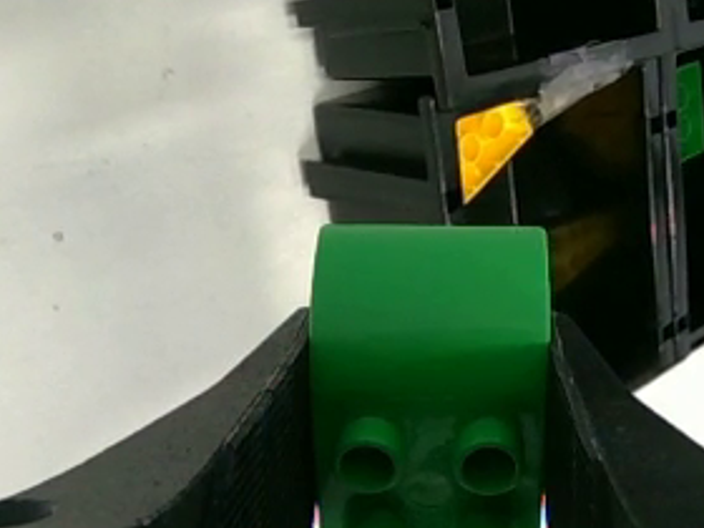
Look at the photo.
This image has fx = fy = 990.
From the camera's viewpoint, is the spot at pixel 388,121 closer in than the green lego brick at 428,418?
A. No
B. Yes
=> A
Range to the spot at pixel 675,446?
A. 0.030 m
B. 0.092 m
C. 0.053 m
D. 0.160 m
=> B
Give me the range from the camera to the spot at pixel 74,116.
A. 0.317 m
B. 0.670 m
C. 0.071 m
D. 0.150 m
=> A
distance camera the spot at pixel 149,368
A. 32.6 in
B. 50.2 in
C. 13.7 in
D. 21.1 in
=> C
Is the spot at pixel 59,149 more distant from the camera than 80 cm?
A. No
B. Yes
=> A
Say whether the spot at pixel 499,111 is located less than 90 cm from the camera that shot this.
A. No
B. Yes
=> B
